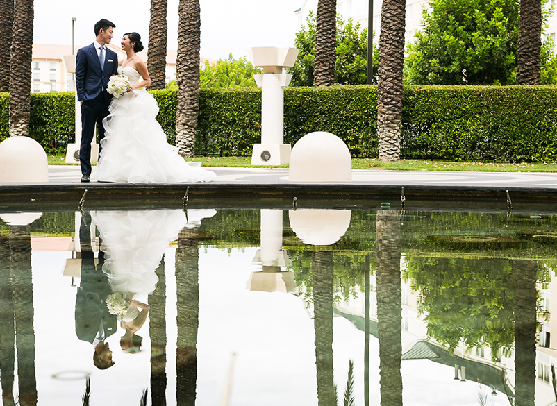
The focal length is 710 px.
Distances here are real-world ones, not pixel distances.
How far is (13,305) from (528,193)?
276 inches

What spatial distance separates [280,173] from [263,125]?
5.23 m

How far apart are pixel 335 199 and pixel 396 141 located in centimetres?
1001

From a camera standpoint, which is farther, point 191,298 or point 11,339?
point 191,298

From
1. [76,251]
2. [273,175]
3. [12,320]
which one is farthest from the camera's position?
[273,175]

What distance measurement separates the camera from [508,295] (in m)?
4.17

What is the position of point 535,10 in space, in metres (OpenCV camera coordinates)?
(7.38, -5.53, 20.36)

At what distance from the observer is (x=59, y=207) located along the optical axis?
9.01 meters

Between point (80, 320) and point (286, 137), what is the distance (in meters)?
18.2

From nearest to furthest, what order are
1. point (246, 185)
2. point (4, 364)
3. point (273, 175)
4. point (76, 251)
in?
point (4, 364), point (76, 251), point (246, 185), point (273, 175)

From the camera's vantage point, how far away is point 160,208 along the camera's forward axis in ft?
29.6

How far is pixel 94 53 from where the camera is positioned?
1008 centimetres

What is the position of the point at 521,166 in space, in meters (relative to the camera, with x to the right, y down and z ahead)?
(6.16, -0.93, 17.95)

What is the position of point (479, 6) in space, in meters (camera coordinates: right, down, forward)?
(9.90, -9.67, 34.91)

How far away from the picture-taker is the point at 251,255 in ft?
18.4

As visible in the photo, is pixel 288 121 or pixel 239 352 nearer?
pixel 239 352

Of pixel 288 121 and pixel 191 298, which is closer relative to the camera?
pixel 191 298

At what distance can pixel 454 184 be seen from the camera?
9.81 m

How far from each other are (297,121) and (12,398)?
1914 centimetres

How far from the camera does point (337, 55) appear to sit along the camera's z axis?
124 feet

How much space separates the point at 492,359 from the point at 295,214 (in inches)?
219

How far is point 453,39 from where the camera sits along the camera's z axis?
3368cm

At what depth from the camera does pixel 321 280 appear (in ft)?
15.2
